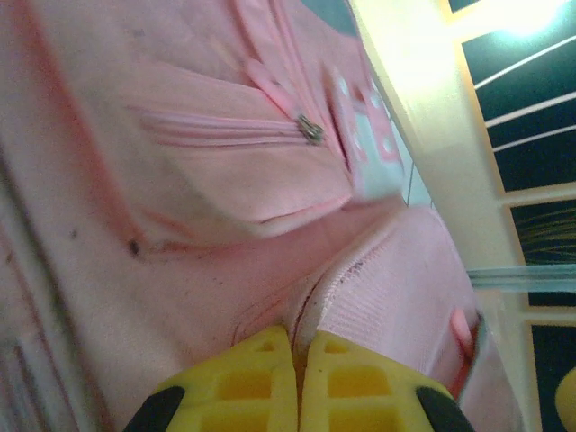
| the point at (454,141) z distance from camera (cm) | 59 |
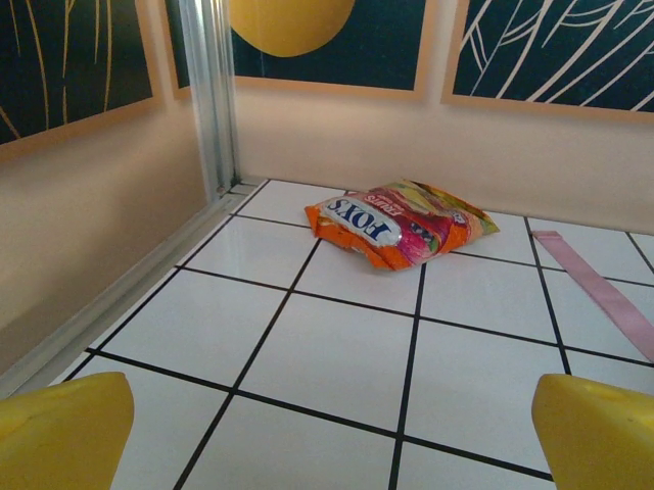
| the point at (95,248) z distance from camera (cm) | 35 |
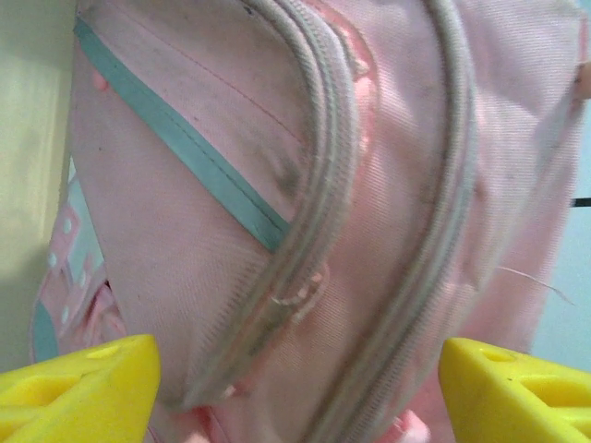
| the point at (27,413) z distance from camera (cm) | 6 |
